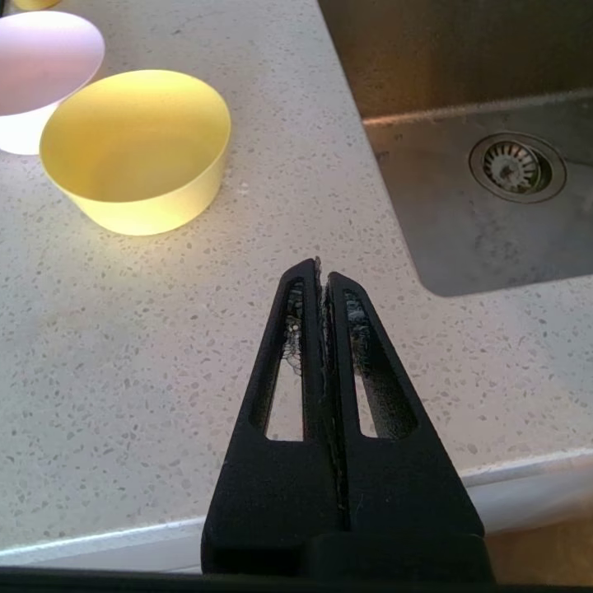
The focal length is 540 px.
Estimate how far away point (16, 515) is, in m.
0.27
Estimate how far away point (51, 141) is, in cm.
34.1
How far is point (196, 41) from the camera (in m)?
0.47
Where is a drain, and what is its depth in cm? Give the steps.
Location: (515, 163)
Opposite edges: (470, 157), (565, 178)
Size in the image = √((565 - 470)² + (178 - 157)²) = 97 px
True size ≈ 11.4 cm
Depth = focal length × true size / size in the image = 540 × 11.4 / 97 = 63.5 cm
